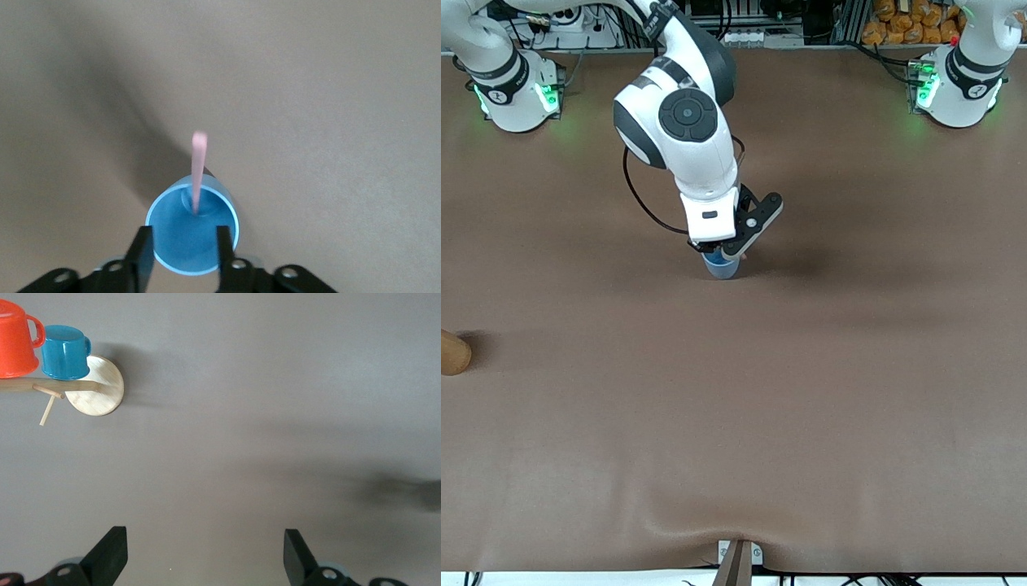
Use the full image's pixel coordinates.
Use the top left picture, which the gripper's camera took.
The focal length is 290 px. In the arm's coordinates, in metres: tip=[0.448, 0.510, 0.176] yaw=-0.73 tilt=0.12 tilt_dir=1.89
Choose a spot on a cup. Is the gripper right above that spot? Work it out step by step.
Cup: pixel (186, 241)
Going straight down, the gripper lands at: (206, 181)
Gap right in the image ~ -0.019 m
Gap up in the image ~ -0.054 m
Image right, in the arm's axes = (cos(yaw), sin(yaw)) = (cos(-0.73), sin(-0.73)) = (0.745, -0.667)
Image up, in the arm's axes = (-sin(yaw), cos(yaw)) = (0.667, 0.745)
Move = gap right * image right + gap up * image up = -0.019 * (0.745, -0.667) + (-0.054) * (0.667, 0.745) = (-0.050, -0.028) m
Target = tip + move = (0.448, 0.510) + (-0.050, -0.028) = (0.398, 0.482) m
Length of the move = sqrt((-0.050)**2 + (-0.028)**2) = 0.057 m
Lined up (within 0.02 m)? 0.057 >= 0.02, so no
